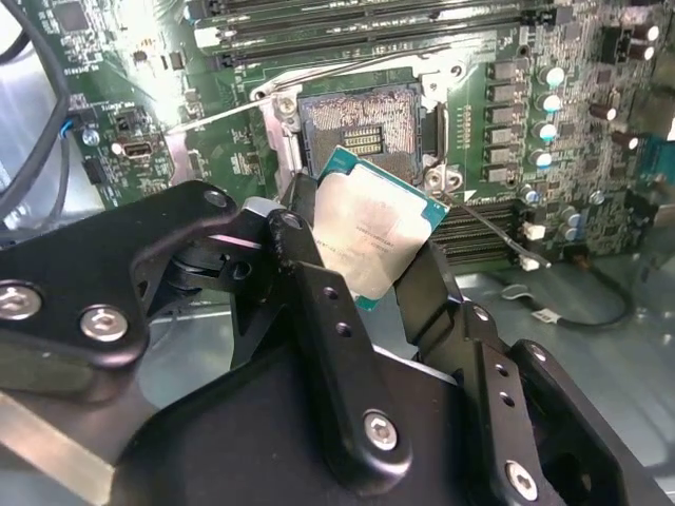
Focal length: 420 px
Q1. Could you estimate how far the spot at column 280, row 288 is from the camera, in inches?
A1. About 3.7 in.

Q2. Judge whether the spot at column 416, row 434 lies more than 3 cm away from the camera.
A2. Yes.

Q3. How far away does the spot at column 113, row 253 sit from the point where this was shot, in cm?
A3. About 7.4 cm.

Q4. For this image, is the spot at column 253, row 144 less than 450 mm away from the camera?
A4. Yes.

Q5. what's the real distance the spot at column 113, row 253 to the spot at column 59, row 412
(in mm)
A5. About 28 mm.

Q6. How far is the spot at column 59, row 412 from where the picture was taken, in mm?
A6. About 56 mm.

